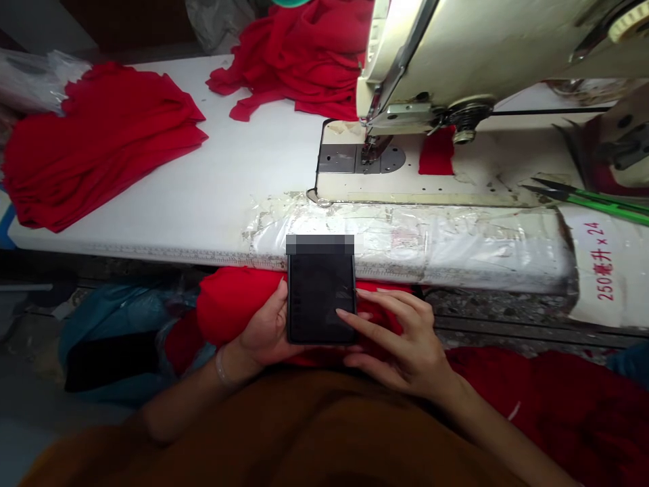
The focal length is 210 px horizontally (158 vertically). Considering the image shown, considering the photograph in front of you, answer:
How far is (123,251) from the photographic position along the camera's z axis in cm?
26.8

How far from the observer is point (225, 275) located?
0.258m

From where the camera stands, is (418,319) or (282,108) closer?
(418,319)

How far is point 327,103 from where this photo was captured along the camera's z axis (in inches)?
12.83

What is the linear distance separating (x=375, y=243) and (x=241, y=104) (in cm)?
36.7

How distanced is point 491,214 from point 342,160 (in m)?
0.201

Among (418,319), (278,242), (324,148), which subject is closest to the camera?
(418,319)

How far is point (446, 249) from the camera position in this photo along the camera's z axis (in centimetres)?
28.2

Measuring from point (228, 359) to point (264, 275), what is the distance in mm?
138

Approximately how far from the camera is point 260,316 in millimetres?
223

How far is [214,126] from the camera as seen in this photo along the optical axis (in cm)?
32.2

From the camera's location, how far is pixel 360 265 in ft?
0.907

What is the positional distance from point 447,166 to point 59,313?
5.824ft

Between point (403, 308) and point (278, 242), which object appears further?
point (278, 242)

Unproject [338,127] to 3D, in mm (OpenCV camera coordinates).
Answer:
(17, -229, 328)

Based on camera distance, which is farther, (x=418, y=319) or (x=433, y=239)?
(x=433, y=239)

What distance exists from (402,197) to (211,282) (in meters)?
0.289

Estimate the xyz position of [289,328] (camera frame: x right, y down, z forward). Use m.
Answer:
(-0.041, 0.130, 0.238)

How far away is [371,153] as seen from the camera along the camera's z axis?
0.309 m

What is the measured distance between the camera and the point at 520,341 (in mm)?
1022

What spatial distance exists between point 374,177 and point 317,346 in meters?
0.298

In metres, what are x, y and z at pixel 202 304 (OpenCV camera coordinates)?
(-0.162, 0.109, 0.250)

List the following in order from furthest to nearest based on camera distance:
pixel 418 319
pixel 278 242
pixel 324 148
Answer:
1. pixel 324 148
2. pixel 278 242
3. pixel 418 319
